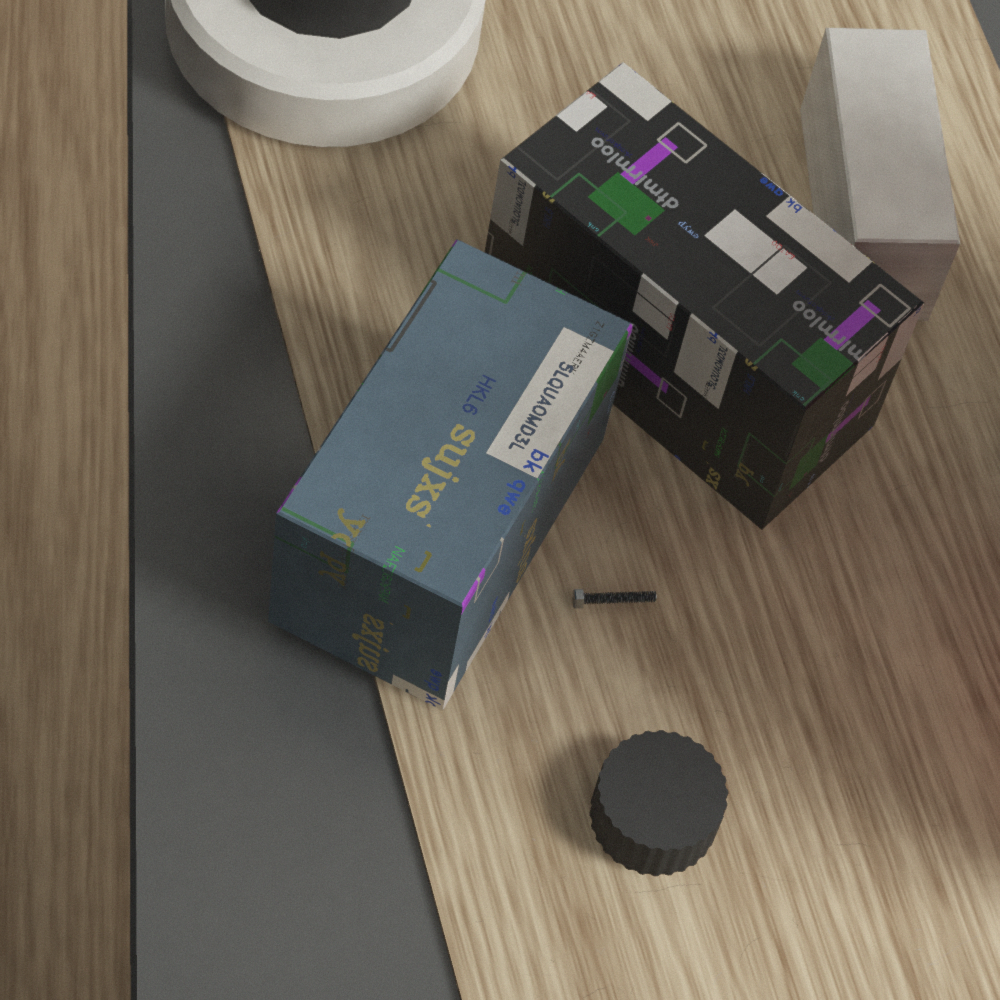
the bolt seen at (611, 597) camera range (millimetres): 951
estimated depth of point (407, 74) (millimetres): 1014
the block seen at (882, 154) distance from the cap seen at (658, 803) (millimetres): 250
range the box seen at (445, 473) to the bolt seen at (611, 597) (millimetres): 91
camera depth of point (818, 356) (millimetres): 919
